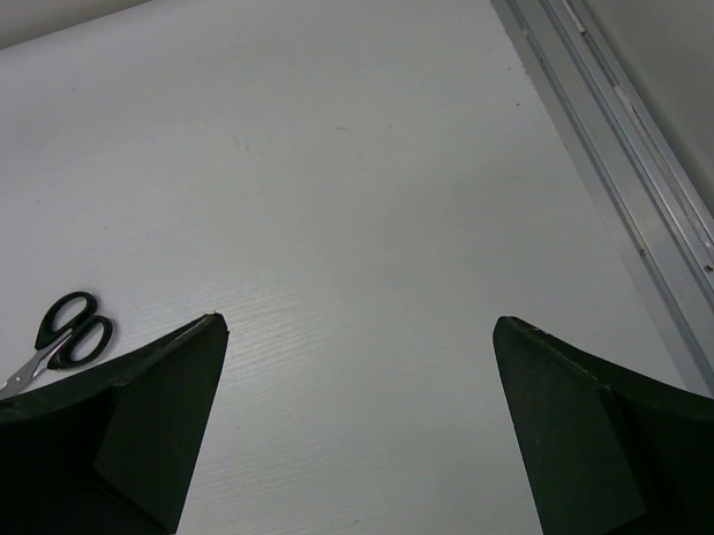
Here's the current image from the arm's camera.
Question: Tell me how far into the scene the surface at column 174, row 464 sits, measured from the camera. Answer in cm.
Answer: 11 centimeters

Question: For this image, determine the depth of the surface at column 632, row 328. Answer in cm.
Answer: 33 centimeters

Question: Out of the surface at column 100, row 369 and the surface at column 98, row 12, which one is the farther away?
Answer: The surface at column 98, row 12

